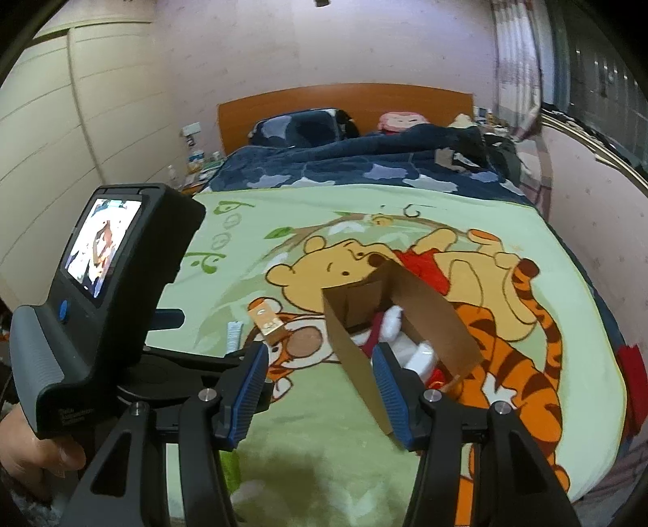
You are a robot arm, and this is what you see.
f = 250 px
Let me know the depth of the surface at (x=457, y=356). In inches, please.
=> 13.3 inches
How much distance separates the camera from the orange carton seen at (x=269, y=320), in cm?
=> 51.0 centimeters
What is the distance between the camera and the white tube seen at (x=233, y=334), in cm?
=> 53.5 centimeters
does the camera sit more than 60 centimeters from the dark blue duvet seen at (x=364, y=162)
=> Yes
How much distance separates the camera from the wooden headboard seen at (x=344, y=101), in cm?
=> 138.9 centimeters
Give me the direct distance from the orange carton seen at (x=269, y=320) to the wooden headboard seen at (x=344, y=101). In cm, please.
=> 160.6 centimeters
